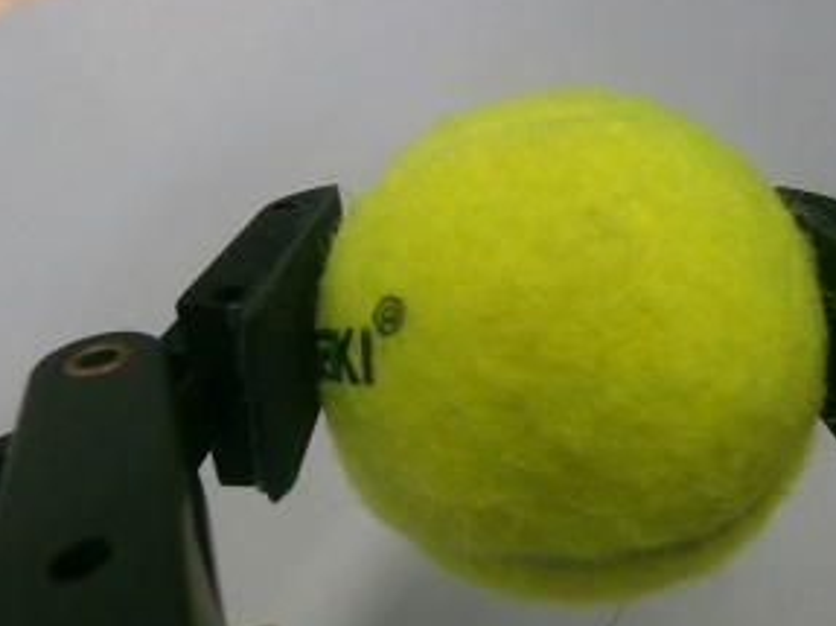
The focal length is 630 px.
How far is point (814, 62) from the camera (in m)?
0.29
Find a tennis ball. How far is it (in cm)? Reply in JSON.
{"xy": [569, 336], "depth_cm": 7.0}
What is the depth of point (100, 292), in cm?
19.0
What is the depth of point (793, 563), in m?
0.18
